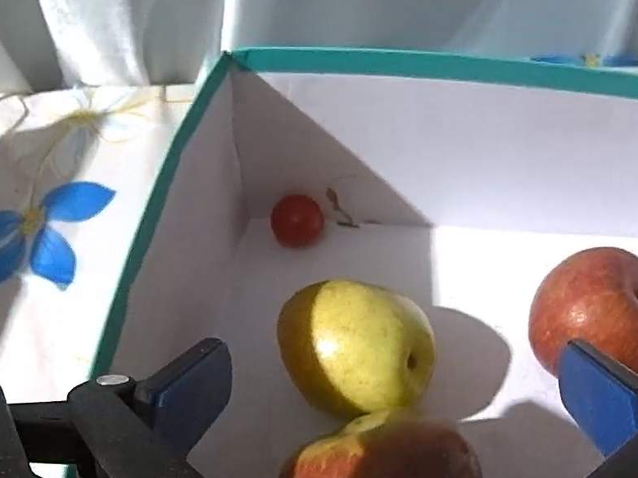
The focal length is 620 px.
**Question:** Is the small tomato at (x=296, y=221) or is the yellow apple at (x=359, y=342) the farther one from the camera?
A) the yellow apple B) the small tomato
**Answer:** B

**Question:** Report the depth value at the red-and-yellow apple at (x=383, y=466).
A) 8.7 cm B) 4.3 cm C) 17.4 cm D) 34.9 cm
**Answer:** C

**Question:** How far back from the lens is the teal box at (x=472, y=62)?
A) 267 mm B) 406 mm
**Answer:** A

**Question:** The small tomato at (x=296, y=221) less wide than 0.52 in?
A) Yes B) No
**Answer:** B

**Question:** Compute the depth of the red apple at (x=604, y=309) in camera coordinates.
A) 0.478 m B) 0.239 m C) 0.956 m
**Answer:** B

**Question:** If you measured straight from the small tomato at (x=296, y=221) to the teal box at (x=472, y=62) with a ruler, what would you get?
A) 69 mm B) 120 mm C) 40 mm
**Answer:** B

